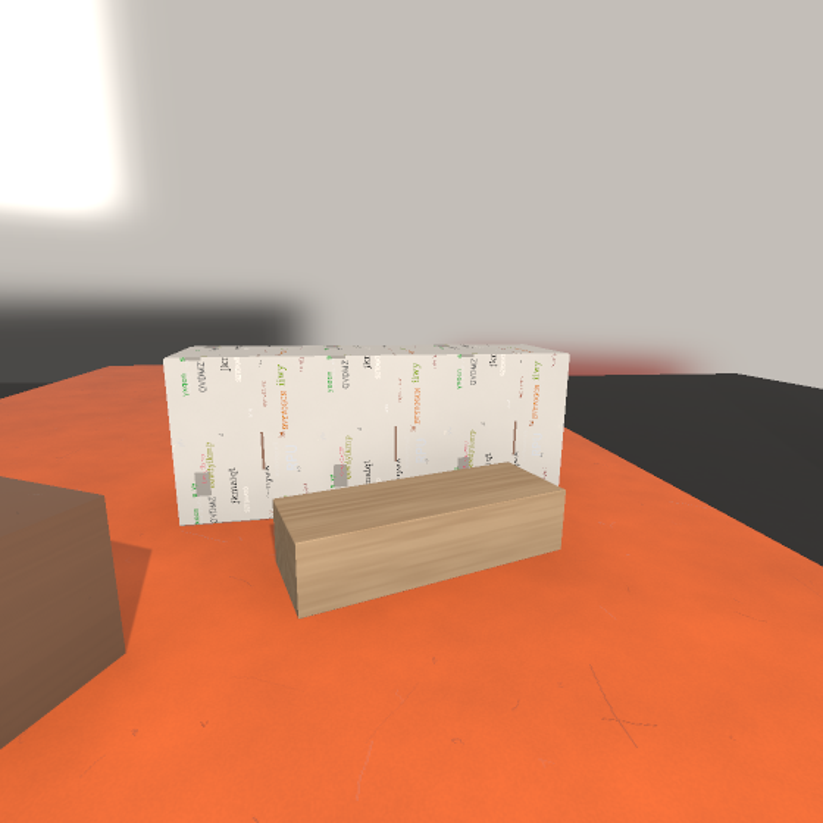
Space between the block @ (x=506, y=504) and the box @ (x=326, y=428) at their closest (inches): 0.6 inches
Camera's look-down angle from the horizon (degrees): 13°
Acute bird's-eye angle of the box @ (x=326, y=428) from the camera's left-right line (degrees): 12°
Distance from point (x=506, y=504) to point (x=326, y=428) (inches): 4.0 inches
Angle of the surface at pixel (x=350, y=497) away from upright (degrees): 90°
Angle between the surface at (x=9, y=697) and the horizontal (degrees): 90°
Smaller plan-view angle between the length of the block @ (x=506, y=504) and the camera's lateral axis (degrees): 26°
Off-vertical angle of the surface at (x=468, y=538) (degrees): 0°
